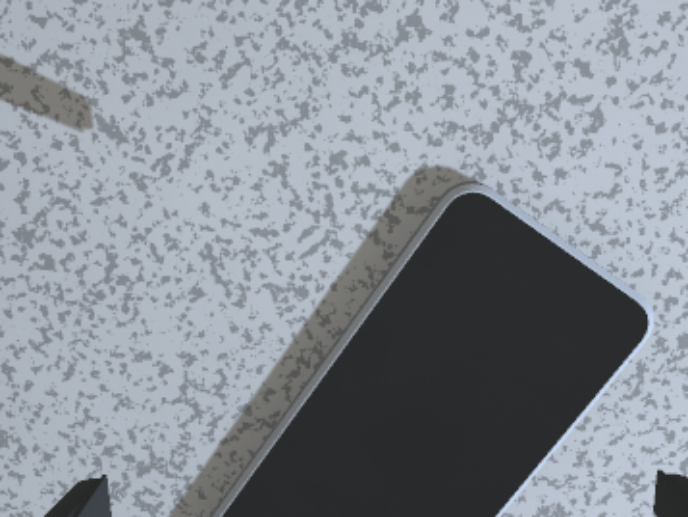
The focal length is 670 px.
Q1. Estimate the camera's range to the spot at pixel (663,114). Measure in meters.
A1. 0.172

Q2. Estimate the distance from the camera to the phone near (421,423). Measure in meters.
A2. 0.187

Q3. Give an estimate of the distance between the phone near (421,423) and the spot at pixel (399,369). Measure in meters.
A3. 0.017

